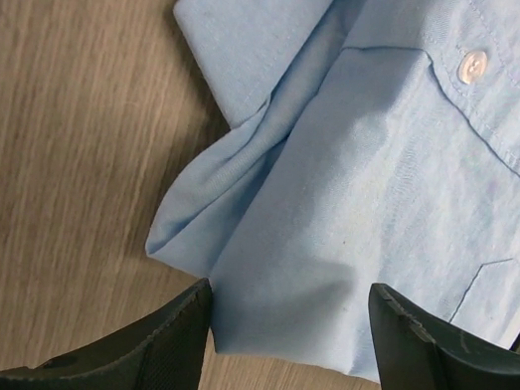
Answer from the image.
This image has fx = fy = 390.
[request] With x increasing toward the image's left edge, which of the loose tuck or the buttons located at (x=471, y=66) has the smaller x?
[reply] the buttons
[request] Which way should the camera pan to push the buttons located at (x=471, y=66) further from the centre of the view, left or right?
[reply] left
[request] From the wrist camera's view, which side of the loose tuck faces toward the gripper: right or left?
[reply] right
